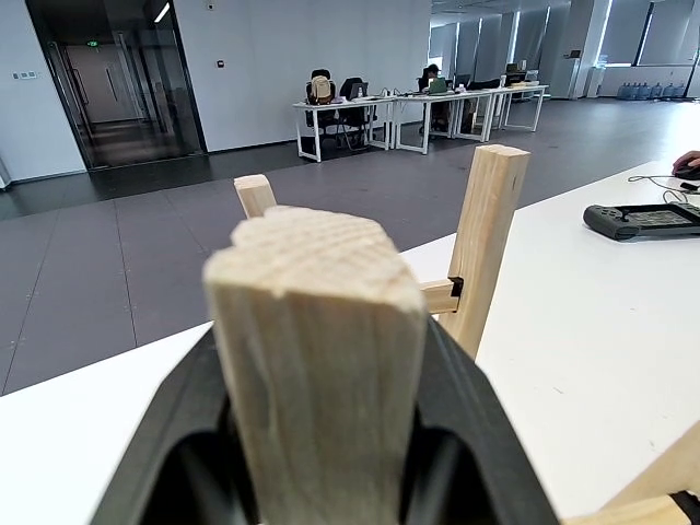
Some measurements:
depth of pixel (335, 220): 8.1 cm
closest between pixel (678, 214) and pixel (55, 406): pixel (55, 406)
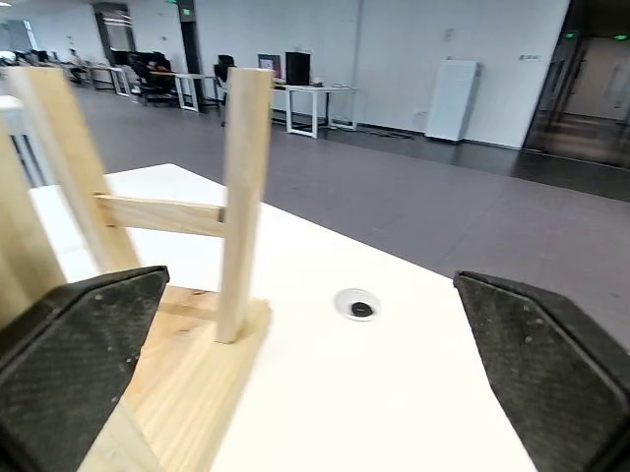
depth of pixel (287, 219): 54.2 cm
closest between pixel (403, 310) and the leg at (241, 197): the leg at (241, 197)
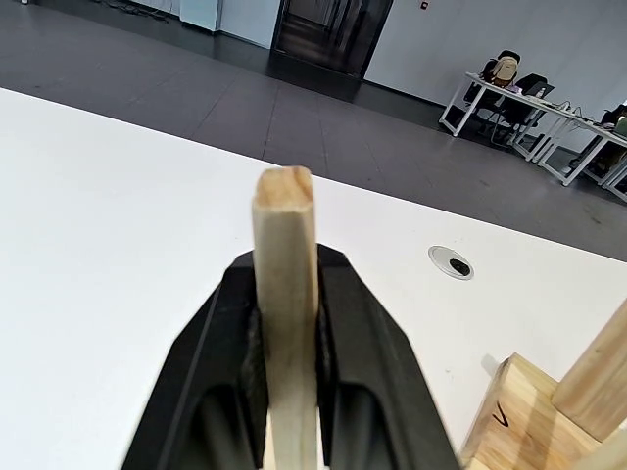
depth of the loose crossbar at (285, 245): 6.2 cm
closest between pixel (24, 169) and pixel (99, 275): pixel (99, 275)
